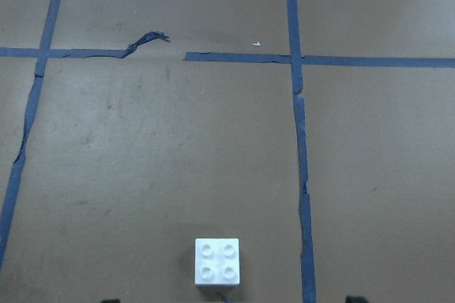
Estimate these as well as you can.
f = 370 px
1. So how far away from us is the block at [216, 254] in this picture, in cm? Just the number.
26.4
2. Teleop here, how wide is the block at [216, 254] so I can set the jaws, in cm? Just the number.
3.1
